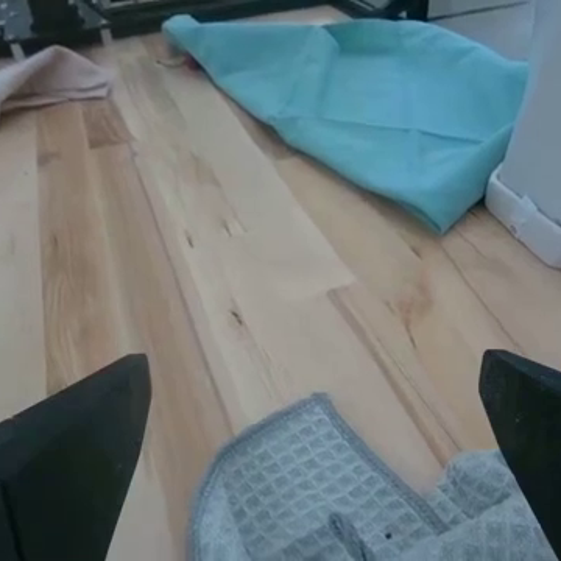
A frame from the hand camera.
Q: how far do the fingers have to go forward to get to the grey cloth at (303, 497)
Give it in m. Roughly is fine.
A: 0.05 m
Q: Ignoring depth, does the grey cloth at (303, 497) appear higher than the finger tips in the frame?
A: no
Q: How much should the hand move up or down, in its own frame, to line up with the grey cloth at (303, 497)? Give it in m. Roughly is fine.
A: down: 0.09 m
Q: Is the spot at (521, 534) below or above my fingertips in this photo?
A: below
